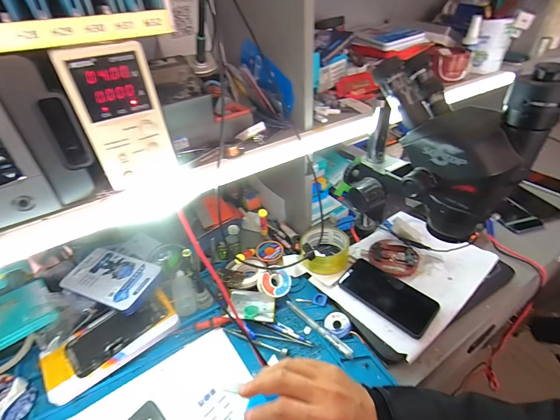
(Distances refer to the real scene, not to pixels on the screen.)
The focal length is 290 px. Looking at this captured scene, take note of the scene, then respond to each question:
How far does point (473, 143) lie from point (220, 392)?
17.94 inches

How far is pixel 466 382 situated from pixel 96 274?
94.8cm

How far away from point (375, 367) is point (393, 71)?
0.418 meters

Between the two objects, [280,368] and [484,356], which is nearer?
[280,368]

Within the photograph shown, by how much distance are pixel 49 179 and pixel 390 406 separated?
0.420 meters

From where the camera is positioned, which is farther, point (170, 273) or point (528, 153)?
point (170, 273)

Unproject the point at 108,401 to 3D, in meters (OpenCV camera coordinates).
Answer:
(-0.239, 0.266, 0.406)

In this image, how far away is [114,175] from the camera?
344mm

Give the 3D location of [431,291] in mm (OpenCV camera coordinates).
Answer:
(256, 139, 495)

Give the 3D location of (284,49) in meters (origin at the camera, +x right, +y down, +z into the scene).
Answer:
(0.006, -0.243, 0.443)

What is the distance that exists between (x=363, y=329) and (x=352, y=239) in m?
0.195

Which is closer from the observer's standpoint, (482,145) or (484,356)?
(482,145)

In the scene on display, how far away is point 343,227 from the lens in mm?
648

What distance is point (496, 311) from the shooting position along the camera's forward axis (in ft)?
1.718

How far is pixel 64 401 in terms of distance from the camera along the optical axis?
402mm

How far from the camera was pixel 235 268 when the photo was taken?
0.566m

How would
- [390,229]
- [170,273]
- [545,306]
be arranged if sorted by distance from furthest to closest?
[545,306] > [390,229] > [170,273]

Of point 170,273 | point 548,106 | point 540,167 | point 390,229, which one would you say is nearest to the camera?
point 548,106

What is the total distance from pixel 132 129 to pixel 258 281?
32.5 centimetres

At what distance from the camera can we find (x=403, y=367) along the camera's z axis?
1.375 ft

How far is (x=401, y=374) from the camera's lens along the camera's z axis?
417mm

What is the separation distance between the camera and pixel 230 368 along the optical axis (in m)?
0.436

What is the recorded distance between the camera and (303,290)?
1.782ft
